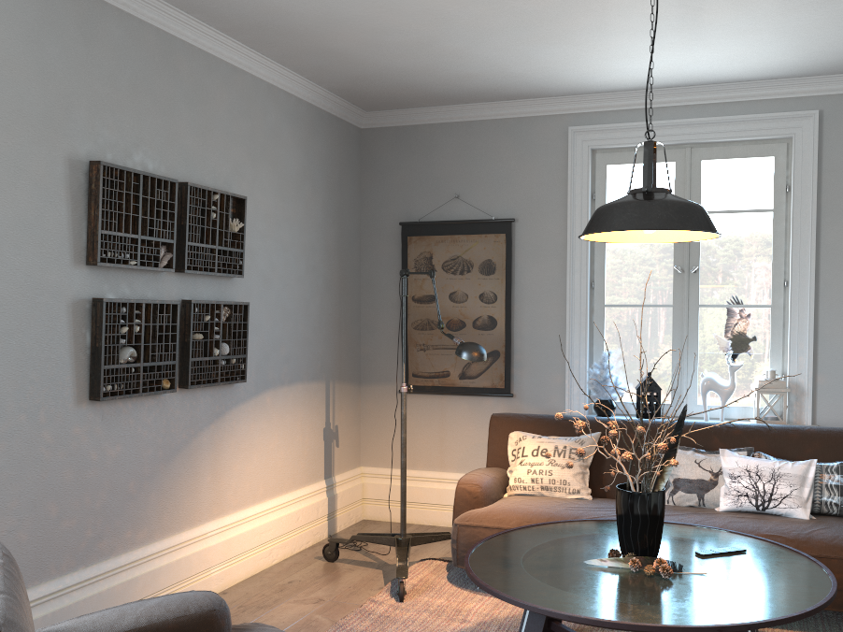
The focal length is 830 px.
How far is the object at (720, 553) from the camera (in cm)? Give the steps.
Edges: (694, 555), (746, 552)
True size ≈ 19.7 cm
Apparent size = √((746 − 694)² + (555 − 552)²) = 52 px
Depth = focal length × true size / apparent size = 830 × 19.7 / 52 = 314.4 cm
